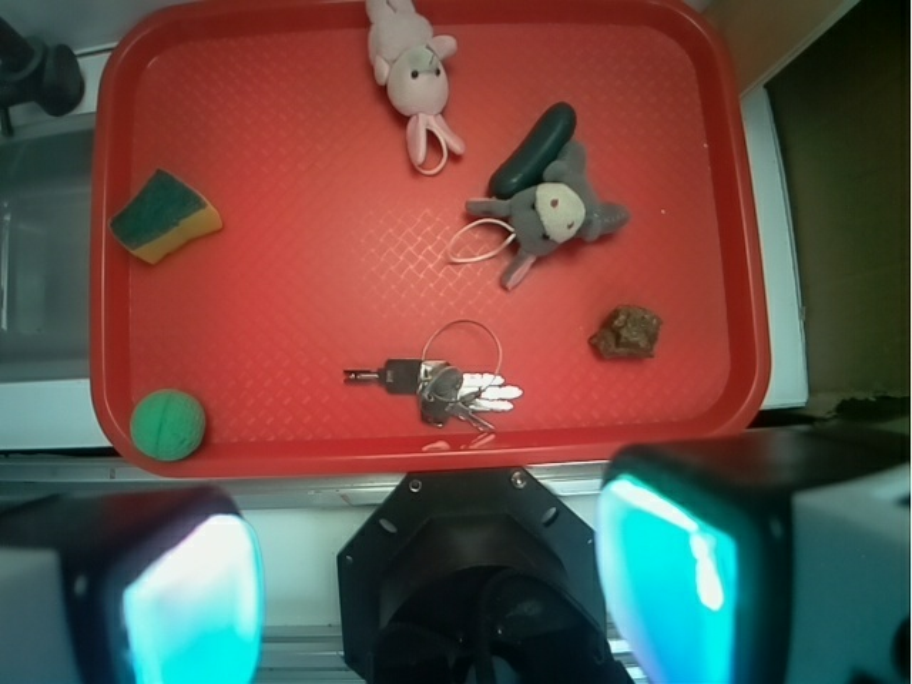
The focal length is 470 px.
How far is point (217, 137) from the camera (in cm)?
29.7
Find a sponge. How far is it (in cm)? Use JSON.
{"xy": [168, 214], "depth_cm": 28.1}
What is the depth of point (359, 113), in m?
0.300
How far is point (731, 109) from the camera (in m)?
0.292
